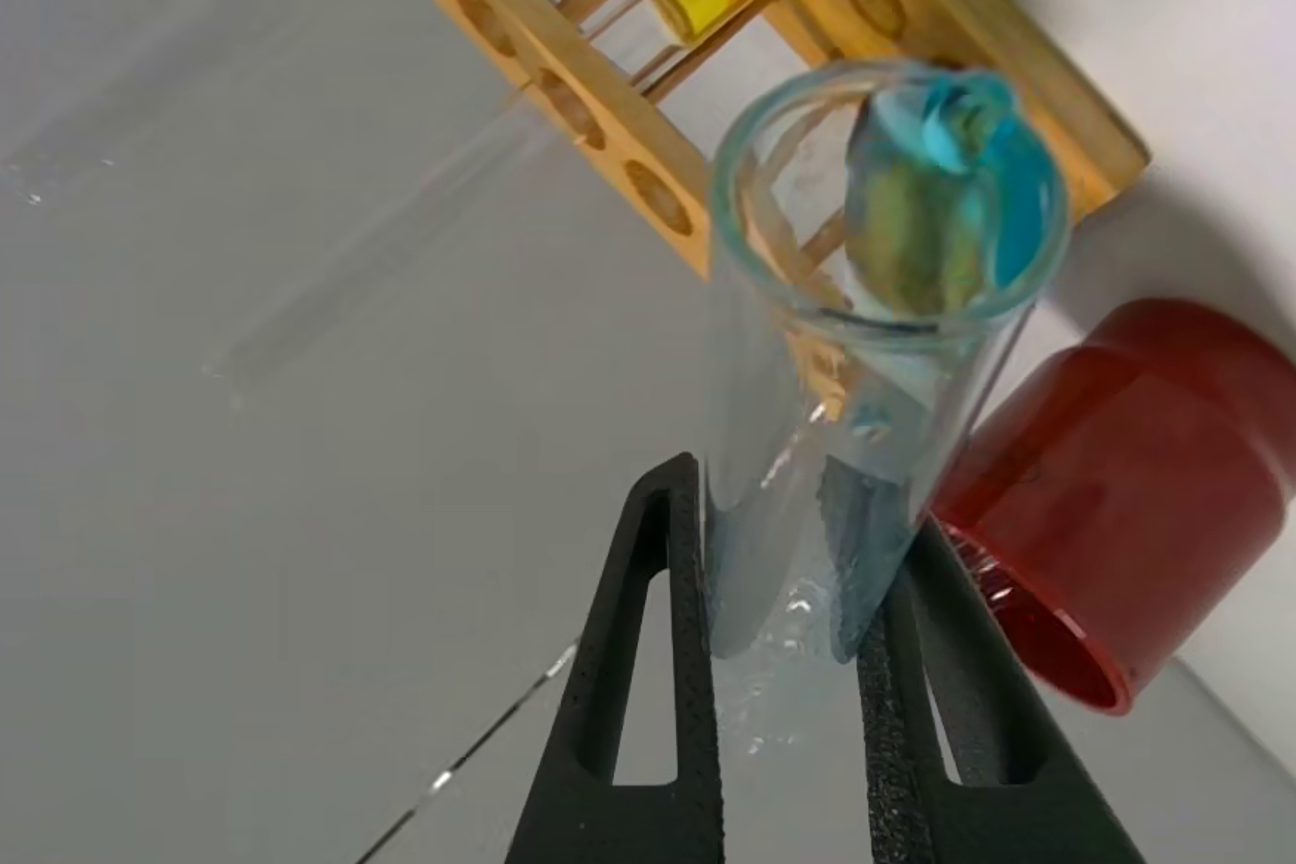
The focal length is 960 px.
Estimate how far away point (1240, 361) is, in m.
0.24
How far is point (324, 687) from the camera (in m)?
0.42
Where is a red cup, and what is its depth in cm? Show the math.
Pixel: (1126, 478)
Edges: (1016, 392), (1236, 579)
Span in the image = sqrt((1236 - 1016)^2 + (579 - 392)^2) = 289 px
Actual span: about 7.3 cm
Depth = focal length * actual span / span in the image = 960 * 7.3 / 289 = 24.2 cm
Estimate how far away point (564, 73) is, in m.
0.21
